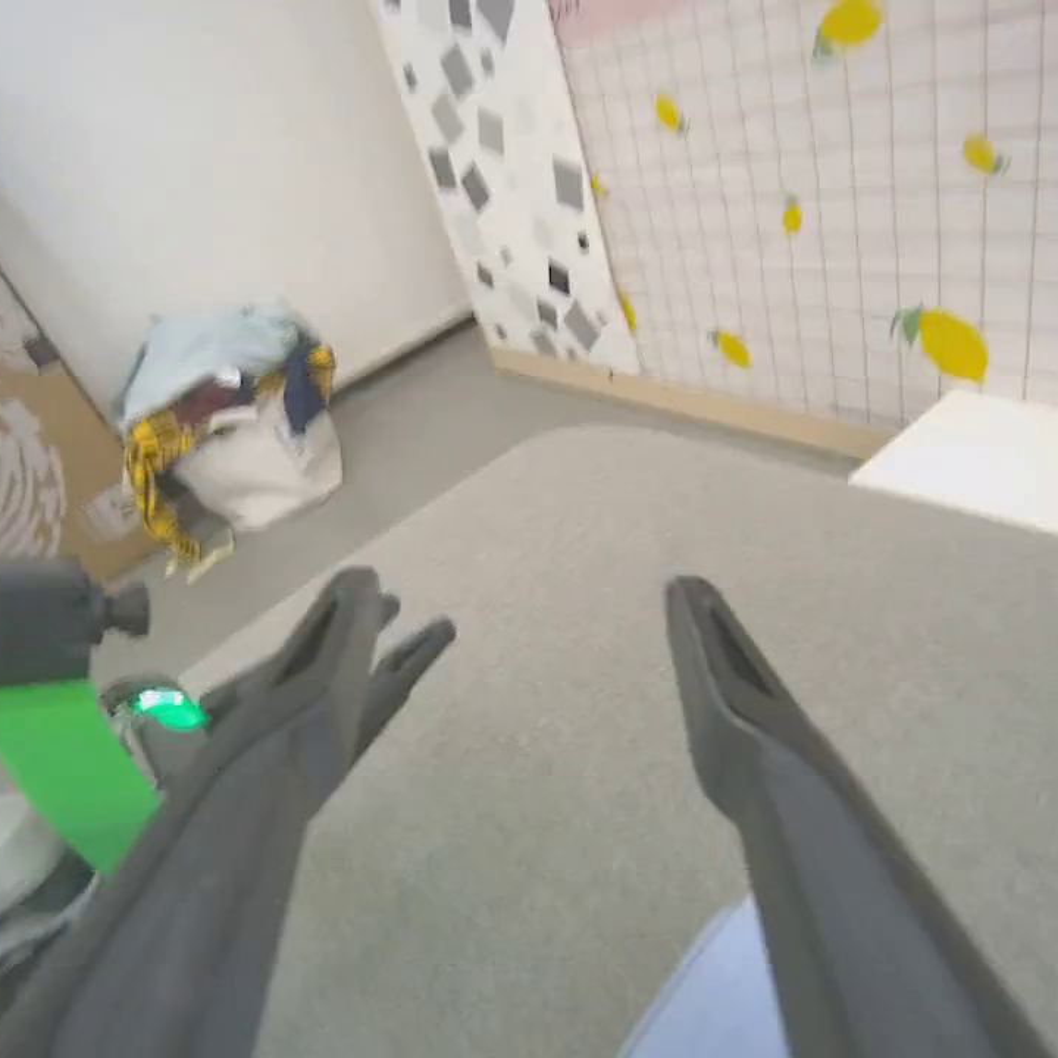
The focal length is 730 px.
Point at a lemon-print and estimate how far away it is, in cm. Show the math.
Pixel: (948, 335)
Endpoints: (908, 308), (985, 374)
Apparent size = sqrt((985 - 908)^2 + (374 - 308)^2) = 101 px
Real size ≈ 11.9 cm
Distance = focal length * real size / apparent size = 730 * 11.9 / 101 = 86.0 cm
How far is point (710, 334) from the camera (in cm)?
118.3
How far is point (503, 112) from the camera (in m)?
1.288
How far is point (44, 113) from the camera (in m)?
1.524
